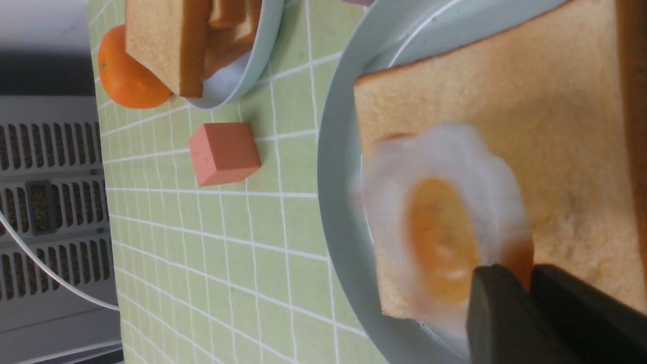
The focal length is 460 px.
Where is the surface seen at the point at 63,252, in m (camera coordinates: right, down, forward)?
(-0.581, 0.134, 0.993)

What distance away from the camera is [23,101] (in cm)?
93.8

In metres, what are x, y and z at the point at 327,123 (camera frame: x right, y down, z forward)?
(-0.003, -0.035, 0.238)

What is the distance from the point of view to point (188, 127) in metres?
0.430

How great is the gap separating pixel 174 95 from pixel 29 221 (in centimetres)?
71.6

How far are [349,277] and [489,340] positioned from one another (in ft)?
0.521

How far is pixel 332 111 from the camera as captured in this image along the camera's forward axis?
23.6cm

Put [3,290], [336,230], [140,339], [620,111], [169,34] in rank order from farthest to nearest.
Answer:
[3,290] > [140,339] > [169,34] > [336,230] > [620,111]

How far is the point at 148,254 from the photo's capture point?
566 mm

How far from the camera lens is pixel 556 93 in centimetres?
14.6

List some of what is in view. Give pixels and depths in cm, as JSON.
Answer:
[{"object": "toast", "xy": [531, 111], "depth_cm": 15.3}]

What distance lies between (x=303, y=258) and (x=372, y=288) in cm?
7.6

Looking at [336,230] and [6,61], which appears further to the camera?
[6,61]

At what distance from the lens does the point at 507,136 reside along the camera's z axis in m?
0.160

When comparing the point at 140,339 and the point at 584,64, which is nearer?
the point at 584,64

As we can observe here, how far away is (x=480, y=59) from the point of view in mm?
165

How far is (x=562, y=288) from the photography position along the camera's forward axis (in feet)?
0.310

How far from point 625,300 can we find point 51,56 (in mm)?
979
